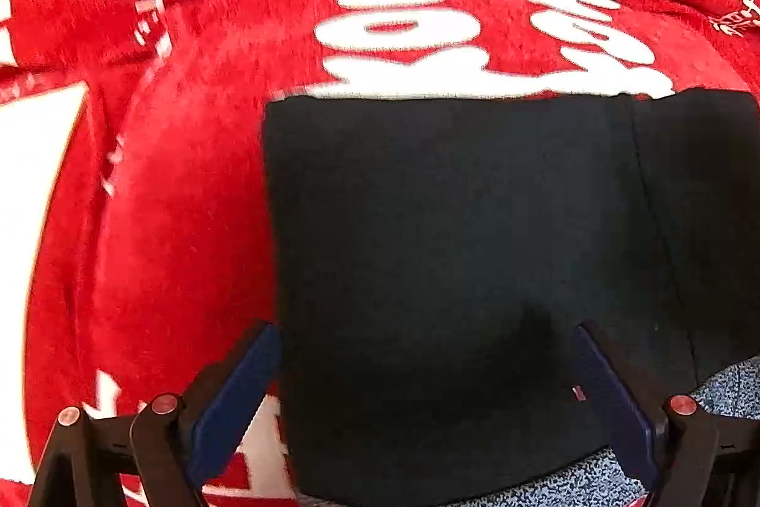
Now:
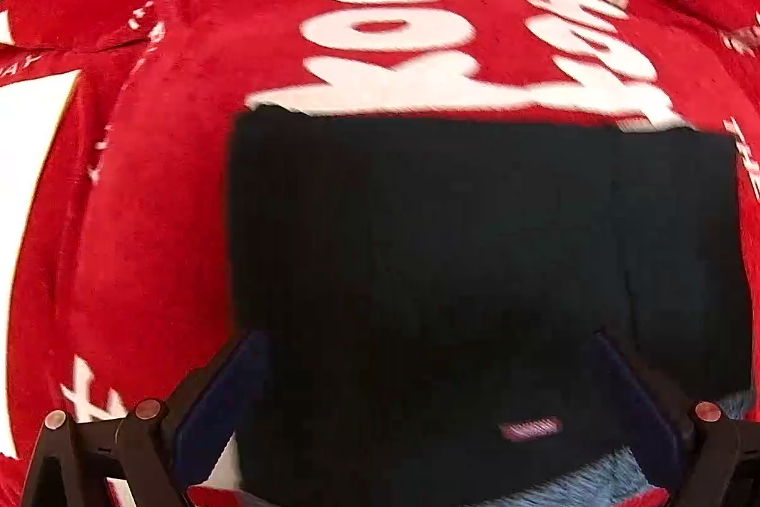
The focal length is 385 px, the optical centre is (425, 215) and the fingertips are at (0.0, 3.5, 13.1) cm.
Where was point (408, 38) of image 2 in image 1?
[419, 36]
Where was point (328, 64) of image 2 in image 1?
[345, 63]
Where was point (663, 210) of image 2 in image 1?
[688, 171]
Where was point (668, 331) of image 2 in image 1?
[710, 285]
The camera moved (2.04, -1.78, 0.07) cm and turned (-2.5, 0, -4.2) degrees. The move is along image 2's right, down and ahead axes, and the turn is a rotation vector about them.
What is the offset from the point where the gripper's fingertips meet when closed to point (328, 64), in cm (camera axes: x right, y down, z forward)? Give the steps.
In image 1: (345, 63)
Lens distortion: too large to triangulate
Depth ≈ 26.7 cm
Right of the camera ≈ -7.3 cm
Down from the camera ≈ -11.4 cm
Offset = (right, down, depth) - fingertips = (-7.3, -11.4, 26.7) - (0.0, 3.5, 13.1) = (-7.3, -14.9, 13.6) cm
Would closing now pinch that exact spot? no
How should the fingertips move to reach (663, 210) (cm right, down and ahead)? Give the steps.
In image 1: (688, 171)
Lens distortion: too large to triangulate
Depth ≈ 17.1 cm
Right of the camera ≈ 12.3 cm
Down from the camera ≈ -0.3 cm
Offset = (right, down, depth) - fingertips = (12.3, -0.3, 17.1) - (0.0, 3.5, 13.1) = (12.3, -3.8, 4.0) cm
Would closing now pinch that exact spot? no
